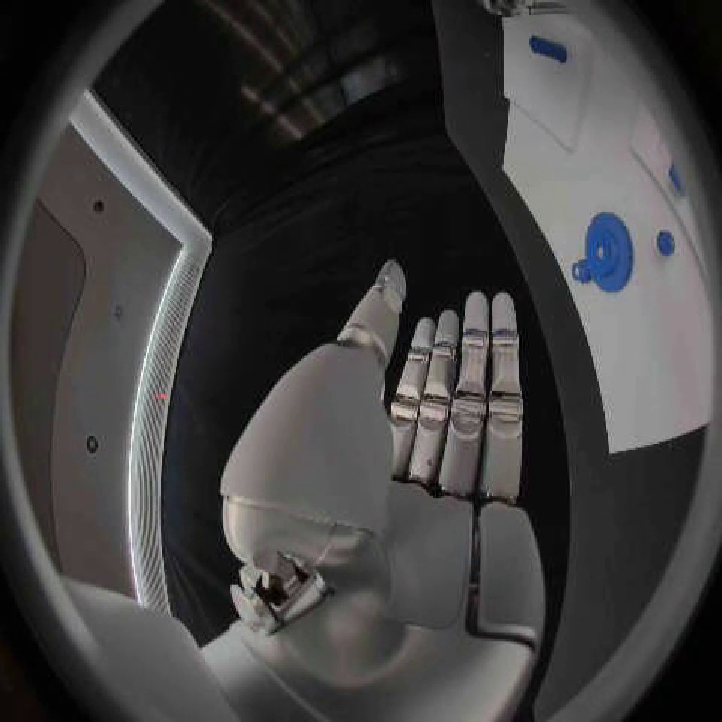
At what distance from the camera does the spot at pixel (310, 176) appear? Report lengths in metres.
1.051 m
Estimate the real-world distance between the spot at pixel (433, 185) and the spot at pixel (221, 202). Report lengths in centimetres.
151.1 cm
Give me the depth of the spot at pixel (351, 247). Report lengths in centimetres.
78.7 cm
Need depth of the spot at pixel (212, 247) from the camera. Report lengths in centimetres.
139.4 cm
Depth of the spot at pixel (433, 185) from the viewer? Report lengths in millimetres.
719 mm
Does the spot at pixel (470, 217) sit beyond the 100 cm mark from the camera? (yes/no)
no
